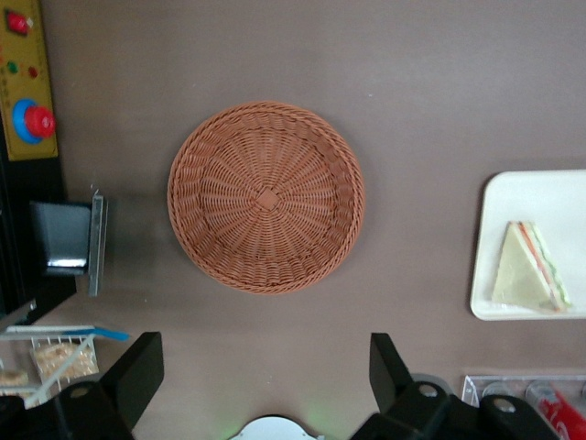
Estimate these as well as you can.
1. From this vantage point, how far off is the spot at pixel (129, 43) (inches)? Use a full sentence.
Along the camera's viewing axis, the spot at pixel (129, 43) is 20.4 inches out.
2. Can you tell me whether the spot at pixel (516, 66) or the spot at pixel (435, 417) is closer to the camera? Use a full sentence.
In this photo, of the spot at pixel (516, 66) and the spot at pixel (435, 417), the one closer to the camera is the spot at pixel (435, 417).
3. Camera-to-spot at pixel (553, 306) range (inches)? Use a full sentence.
Seen from the camera, the spot at pixel (553, 306) lies at a depth of 22.7 inches.
